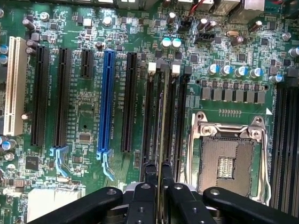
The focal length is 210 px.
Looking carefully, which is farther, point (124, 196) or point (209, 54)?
point (209, 54)

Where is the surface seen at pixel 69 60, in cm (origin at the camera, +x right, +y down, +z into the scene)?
(-7.1, -4.7, 18.4)

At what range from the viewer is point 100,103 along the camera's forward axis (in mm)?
194

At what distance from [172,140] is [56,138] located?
0.10 m

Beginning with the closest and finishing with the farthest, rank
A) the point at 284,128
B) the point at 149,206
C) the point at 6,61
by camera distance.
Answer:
1. the point at 149,206
2. the point at 6,61
3. the point at 284,128

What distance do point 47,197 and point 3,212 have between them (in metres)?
0.05

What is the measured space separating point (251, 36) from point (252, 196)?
15.2 centimetres

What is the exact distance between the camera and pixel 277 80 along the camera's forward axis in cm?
19.6

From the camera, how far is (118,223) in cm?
9.8

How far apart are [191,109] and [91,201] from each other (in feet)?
0.43

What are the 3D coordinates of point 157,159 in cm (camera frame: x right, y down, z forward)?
(0.8, 4.4, 19.5)

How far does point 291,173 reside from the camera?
20.6 cm

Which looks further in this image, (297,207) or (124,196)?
(297,207)

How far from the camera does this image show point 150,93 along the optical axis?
0.19 m

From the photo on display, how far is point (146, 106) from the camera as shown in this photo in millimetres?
194

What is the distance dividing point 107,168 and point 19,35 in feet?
0.49

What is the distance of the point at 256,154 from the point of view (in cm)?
20.4

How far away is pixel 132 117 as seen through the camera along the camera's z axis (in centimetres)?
19.0

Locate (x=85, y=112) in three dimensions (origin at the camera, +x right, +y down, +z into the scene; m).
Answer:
(-0.059, 0.001, 0.193)

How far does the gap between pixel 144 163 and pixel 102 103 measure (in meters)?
0.07

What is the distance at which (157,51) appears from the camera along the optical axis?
0.642ft

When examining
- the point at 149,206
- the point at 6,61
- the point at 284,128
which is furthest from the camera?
the point at 284,128

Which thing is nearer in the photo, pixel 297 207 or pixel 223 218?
pixel 223 218
